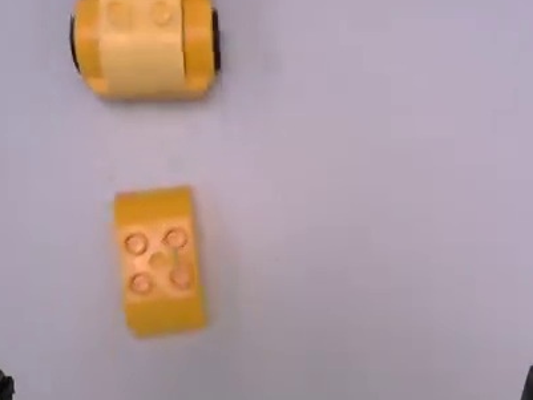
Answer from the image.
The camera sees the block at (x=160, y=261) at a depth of 210 millimetres.
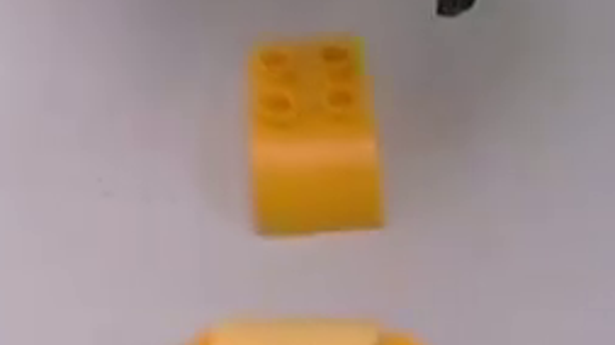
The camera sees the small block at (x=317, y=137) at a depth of 235 millimetres.
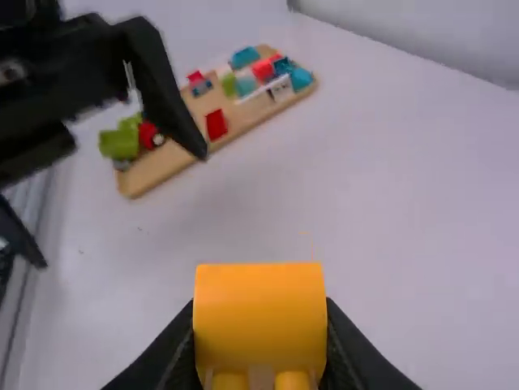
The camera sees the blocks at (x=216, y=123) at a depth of 511 millimetres.
